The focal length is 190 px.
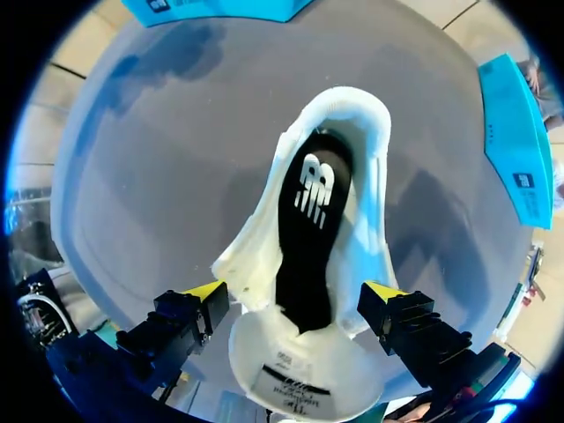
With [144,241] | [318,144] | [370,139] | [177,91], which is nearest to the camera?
[370,139]

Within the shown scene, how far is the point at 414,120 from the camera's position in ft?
0.60

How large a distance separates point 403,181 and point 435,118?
0.415 ft

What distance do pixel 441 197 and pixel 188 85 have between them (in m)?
0.37

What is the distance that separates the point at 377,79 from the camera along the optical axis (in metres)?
0.17

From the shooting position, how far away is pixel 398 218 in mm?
200

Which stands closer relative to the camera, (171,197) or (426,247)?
(171,197)

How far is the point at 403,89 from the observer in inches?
6.99

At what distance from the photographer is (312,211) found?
0.509ft

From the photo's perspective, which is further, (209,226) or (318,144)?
(209,226)

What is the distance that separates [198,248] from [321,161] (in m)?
0.17

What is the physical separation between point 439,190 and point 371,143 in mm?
193

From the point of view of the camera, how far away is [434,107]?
18.1 centimetres

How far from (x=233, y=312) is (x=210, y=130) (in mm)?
223

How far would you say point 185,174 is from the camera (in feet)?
0.60

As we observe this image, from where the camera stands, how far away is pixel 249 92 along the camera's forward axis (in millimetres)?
174

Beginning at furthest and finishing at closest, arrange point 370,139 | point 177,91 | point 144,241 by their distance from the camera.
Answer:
point 144,241 > point 177,91 > point 370,139

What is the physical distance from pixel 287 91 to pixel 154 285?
0.31 metres

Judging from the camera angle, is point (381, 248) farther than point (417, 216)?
No

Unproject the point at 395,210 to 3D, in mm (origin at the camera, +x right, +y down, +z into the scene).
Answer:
(120, -8, 198)

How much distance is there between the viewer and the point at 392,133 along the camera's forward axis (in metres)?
0.19

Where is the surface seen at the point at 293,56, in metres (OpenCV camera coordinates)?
(-0.002, -0.200, 0.168)

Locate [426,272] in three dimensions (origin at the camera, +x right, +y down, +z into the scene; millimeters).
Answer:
(195, 82, 213)
